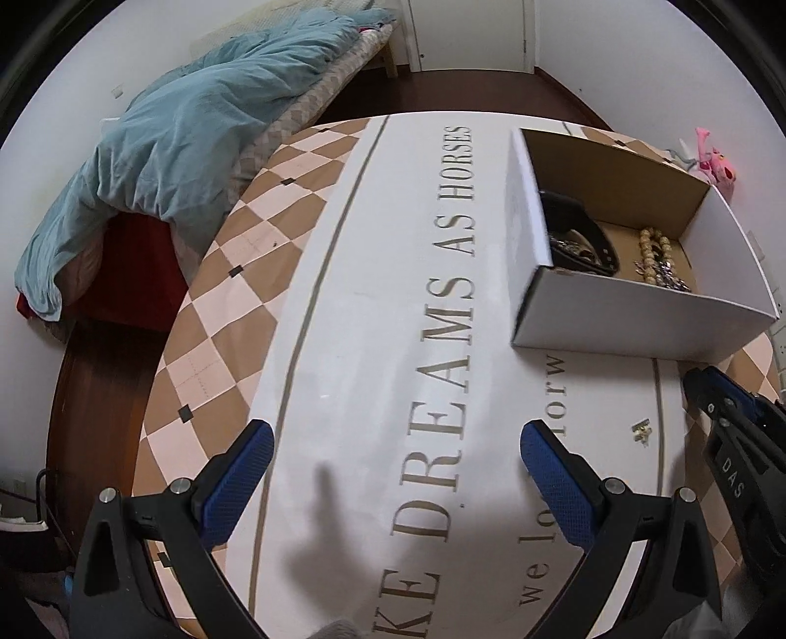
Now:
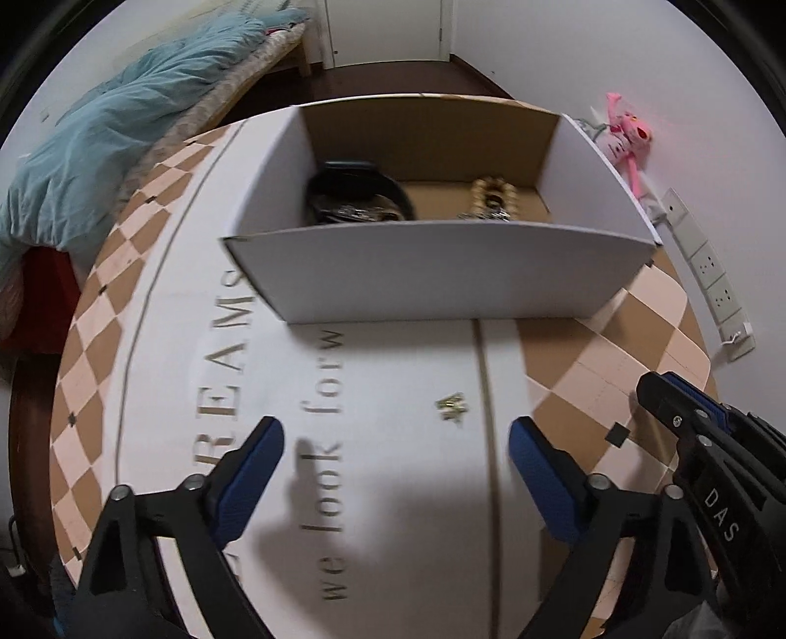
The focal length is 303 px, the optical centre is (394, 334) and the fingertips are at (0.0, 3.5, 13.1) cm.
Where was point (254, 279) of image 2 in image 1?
[527, 305]
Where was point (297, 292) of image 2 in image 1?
[557, 321]
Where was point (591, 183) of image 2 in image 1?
[731, 253]
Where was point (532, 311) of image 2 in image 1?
[687, 357]
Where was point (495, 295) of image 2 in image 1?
[673, 344]
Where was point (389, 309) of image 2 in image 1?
[608, 345]
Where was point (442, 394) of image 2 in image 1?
[636, 420]
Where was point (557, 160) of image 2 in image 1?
[702, 224]
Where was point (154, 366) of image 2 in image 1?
[339, 372]
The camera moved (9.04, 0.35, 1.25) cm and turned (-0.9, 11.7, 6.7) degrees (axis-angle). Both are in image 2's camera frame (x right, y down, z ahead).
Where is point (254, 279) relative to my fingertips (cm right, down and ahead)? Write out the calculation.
Match in image 1: (527, 305)
Lens distortion: too large to triangulate
Estimated depth ≈ 11.6 cm
Right of the camera ≈ -5.9 cm
Down from the camera ≈ -2.3 cm
From the fingertips = (right, down, depth) - fingertips = (-5.9, -2.3, 11.6) - (0.0, 3.5, 13.1) = (-5.9, -5.8, -1.5) cm
Between the fingers? no
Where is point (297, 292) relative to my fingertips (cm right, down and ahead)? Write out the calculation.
Match in image 1: (557, 321)
Lens distortion: too large to triangulate
Estimated depth ≈ 12.7 cm
Right of the camera ≈ -4.3 cm
Down from the camera ≈ -1.8 cm
From the fingertips = (right, down, depth) - fingertips = (-4.3, -1.8, 12.7) - (0.0, 3.5, 13.1) = (-4.3, -5.3, -0.4) cm
Between the fingers? no
